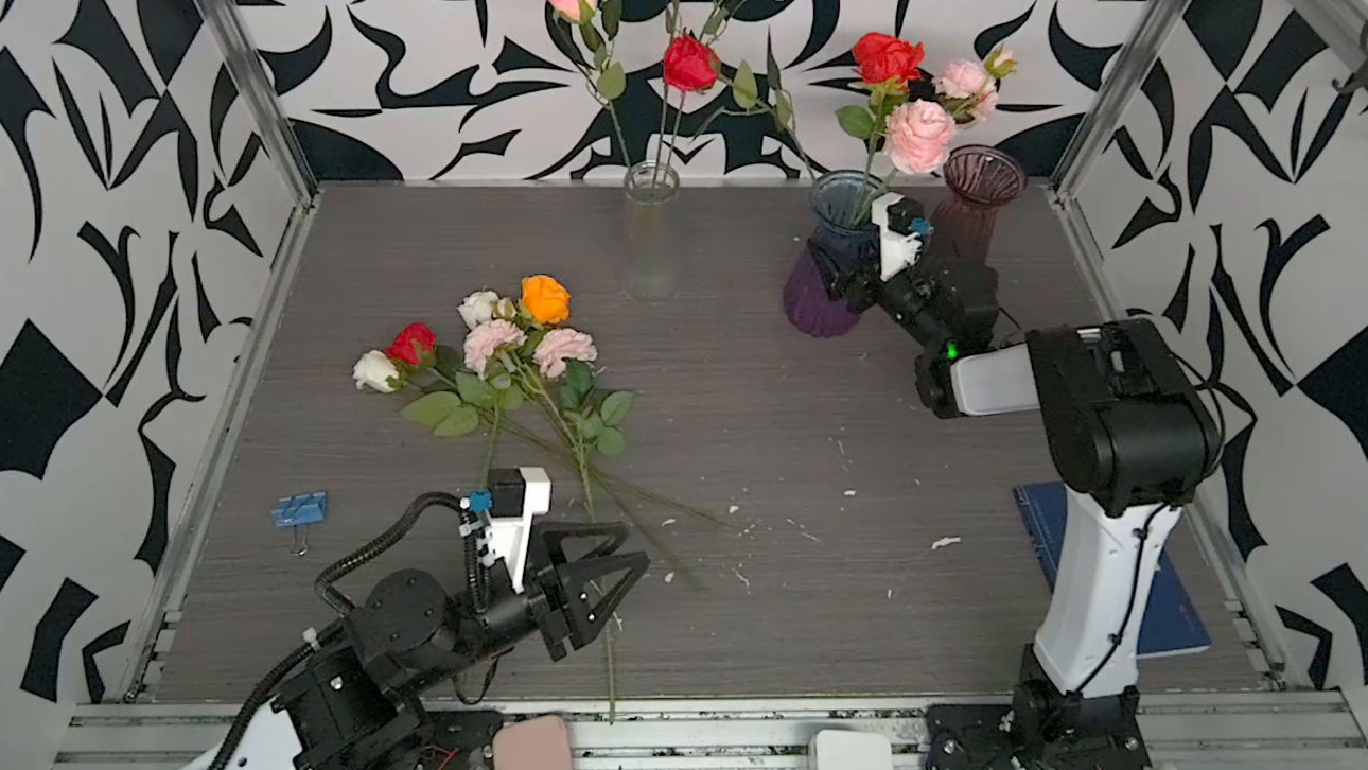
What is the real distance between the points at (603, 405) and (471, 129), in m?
0.499
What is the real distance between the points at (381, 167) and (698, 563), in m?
0.786
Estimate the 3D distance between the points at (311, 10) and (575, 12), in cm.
44.8
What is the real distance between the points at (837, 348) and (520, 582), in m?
0.563
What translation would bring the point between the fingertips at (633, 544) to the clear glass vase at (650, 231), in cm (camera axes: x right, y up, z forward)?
1.4, 28.7, 34.0
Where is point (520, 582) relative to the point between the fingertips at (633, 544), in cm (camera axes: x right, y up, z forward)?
-8.8, -0.8, -6.4
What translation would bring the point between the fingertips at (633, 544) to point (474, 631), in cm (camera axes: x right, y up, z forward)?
-12.3, -4.4, -6.9
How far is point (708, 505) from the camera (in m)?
0.919
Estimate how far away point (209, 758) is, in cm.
56.1
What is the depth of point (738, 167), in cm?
128.6
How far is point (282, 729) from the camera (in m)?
0.581
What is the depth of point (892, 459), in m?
0.953
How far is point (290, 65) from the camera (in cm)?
113.1
